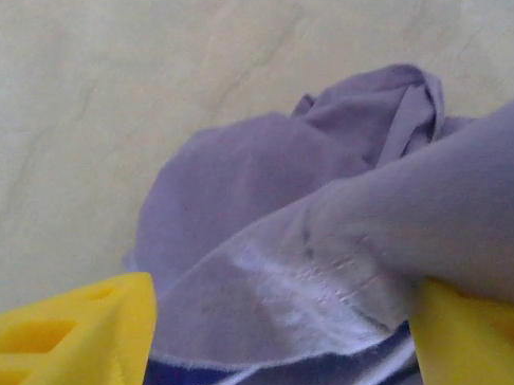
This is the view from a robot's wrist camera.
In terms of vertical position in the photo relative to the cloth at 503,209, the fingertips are further down.
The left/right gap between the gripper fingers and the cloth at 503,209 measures 3.8 centimeters to the right.
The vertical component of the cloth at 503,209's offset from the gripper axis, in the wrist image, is 3.0 centimeters up.
